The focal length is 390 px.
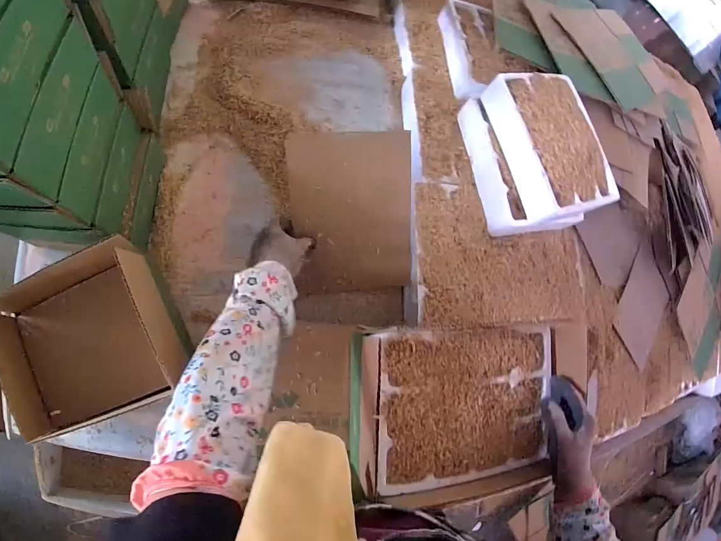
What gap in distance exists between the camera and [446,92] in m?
0.668

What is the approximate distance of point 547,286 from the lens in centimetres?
65.0

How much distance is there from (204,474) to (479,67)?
0.721 meters

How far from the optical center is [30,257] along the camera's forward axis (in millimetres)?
495

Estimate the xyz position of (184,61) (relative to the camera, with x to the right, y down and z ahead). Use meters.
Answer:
(-0.343, -0.417, 0.625)

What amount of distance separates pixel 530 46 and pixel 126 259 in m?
0.831

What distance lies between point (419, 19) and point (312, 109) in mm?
334

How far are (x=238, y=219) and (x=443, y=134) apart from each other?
0.385 m

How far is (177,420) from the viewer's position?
0.830ft

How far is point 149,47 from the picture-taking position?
460mm

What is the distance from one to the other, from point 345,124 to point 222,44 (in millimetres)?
314

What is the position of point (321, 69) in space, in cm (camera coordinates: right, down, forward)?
(-7.0, -40.0, 68.8)

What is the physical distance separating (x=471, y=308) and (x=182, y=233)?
480 millimetres

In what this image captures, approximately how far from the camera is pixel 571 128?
53.3 cm

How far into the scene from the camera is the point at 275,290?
412 mm

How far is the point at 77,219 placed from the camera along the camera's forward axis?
35.6 centimetres

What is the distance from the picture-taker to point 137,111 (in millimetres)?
454

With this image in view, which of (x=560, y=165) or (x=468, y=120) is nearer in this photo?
(x=560, y=165)

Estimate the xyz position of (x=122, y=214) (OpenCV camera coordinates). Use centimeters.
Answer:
(-33.4, -7.5, 46.1)
